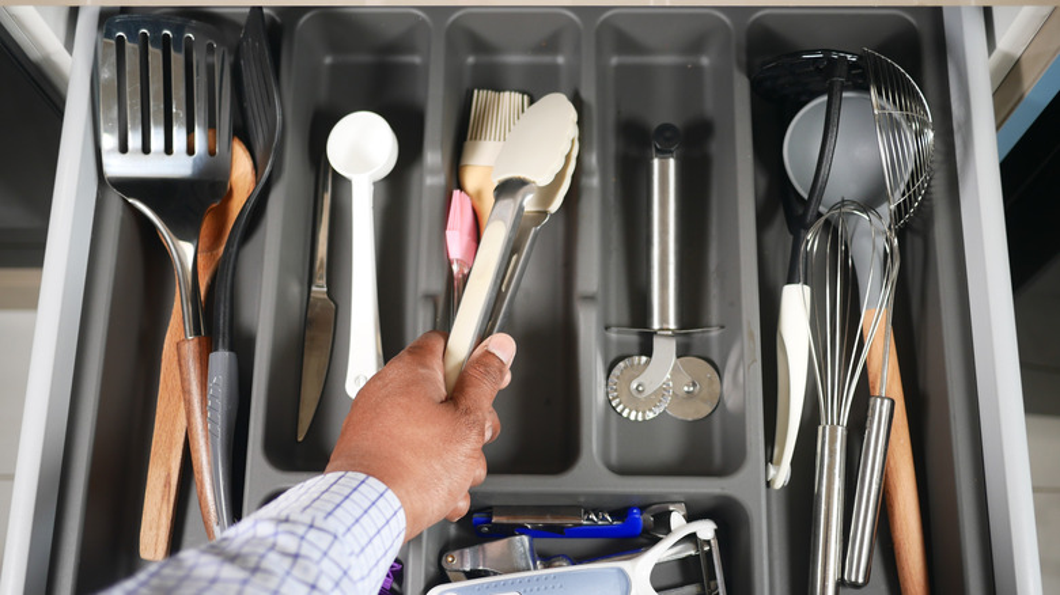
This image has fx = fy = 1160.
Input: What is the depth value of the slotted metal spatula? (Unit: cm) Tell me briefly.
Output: Roughly 70.1 cm from the viewpoint.
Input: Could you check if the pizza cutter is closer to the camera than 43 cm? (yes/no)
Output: no
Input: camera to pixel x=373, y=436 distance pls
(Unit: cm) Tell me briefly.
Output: 58.7 cm.
